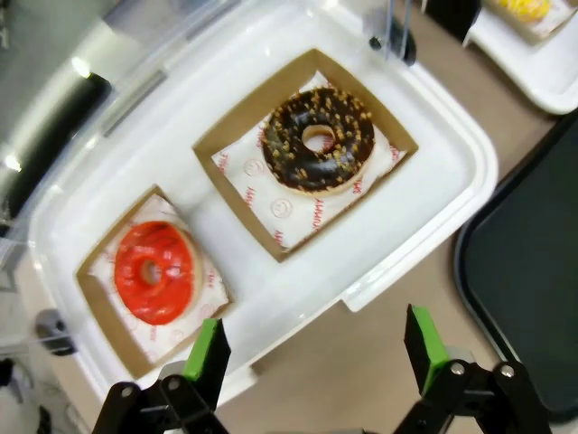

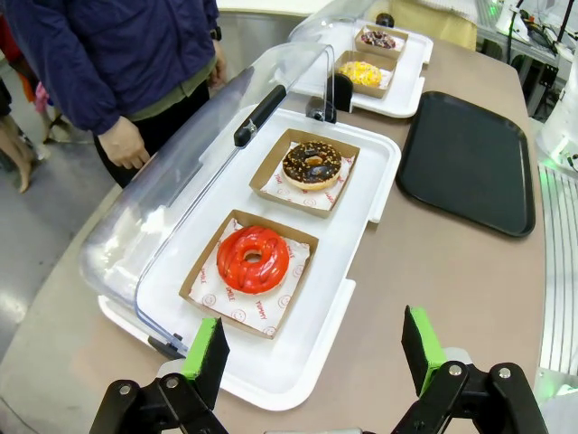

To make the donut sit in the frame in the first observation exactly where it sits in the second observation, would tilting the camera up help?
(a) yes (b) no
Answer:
a
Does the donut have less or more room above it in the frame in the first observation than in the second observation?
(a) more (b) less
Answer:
b
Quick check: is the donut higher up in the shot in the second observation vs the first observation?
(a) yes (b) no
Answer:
b
